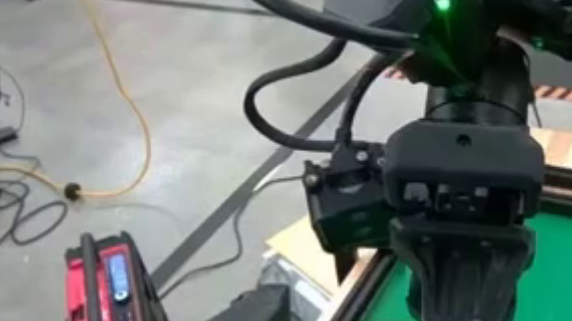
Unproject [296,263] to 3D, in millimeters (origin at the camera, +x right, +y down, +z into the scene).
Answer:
(30, 259, 1624)

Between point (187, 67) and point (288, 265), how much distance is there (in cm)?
183.5

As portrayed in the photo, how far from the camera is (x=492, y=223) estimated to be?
0.266 m

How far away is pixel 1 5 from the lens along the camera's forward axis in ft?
14.584

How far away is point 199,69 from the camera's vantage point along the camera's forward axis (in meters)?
3.222

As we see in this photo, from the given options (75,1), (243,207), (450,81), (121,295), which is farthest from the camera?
(75,1)

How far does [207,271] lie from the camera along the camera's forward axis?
2062 mm

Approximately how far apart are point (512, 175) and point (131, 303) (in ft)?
4.216

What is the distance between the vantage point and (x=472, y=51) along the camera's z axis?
32.0 cm

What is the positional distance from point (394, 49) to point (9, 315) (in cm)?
206.0

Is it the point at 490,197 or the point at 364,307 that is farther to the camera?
the point at 364,307

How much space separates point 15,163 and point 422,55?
2775mm

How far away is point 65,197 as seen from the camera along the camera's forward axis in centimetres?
255.3

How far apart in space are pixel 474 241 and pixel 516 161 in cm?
4.4

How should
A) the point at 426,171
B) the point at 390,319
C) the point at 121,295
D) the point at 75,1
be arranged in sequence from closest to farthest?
the point at 426,171
the point at 390,319
the point at 121,295
the point at 75,1

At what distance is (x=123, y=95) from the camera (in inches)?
123.24

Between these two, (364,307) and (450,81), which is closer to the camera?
(450,81)

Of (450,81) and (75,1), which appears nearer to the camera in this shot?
(450,81)

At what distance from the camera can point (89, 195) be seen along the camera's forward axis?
2.535 meters

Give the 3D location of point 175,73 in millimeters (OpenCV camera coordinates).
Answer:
(-509, -411, 3229)

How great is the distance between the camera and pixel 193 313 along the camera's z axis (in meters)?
1.928

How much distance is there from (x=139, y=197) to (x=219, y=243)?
0.457 meters

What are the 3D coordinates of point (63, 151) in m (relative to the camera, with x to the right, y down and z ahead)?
(-0.903, -0.032, 2.838)
